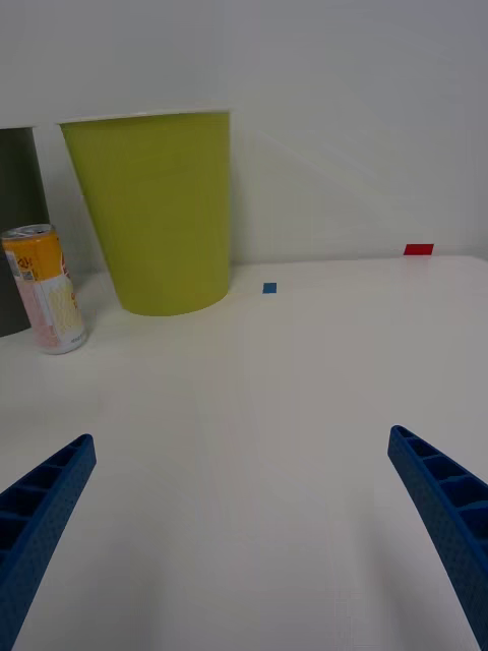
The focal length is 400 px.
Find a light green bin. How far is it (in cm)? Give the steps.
Pixel: (151, 214)
Opposite edges: (144, 116), (157, 316)
Size in pixels = √((157 − 144)² + (316 − 116)²) = 200 px
Physical size ≈ 22.9 cm
Distance from the camera = focal length × physical size / size in pixels = 400 × 22.9 / 200 = 45.8 cm
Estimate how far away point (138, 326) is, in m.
0.493
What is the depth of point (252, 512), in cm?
25.1
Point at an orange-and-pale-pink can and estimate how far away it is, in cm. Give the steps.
Pixel: (43, 291)
Opposite edges: (25, 226), (67, 352)
Size in pixels = √((67 − 25)² + (352 − 226)²) = 133 px
Physical size ≈ 14.0 cm
Distance from the camera = focal length × physical size / size in pixels = 400 × 14.0 / 133 = 42.1 cm
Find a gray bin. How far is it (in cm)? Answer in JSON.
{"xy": [16, 183], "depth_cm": 44.3}
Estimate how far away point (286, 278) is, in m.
0.598
